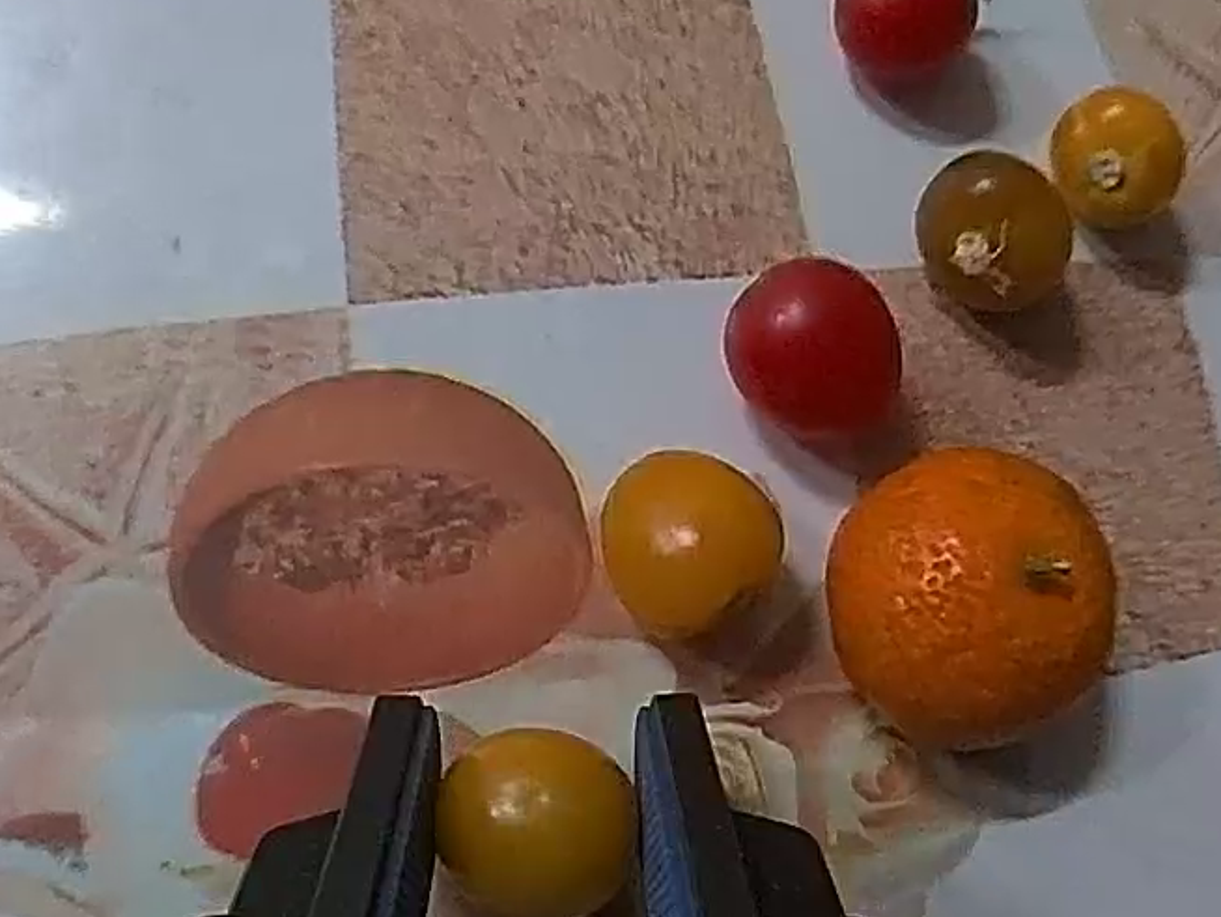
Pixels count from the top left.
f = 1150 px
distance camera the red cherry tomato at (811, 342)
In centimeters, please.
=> 13.7 centimeters
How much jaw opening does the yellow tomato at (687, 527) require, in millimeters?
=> 21 millimeters
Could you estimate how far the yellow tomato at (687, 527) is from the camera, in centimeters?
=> 13.1 centimeters
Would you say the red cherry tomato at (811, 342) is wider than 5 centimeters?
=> no
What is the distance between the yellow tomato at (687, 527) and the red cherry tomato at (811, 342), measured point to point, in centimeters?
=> 2.8 centimeters
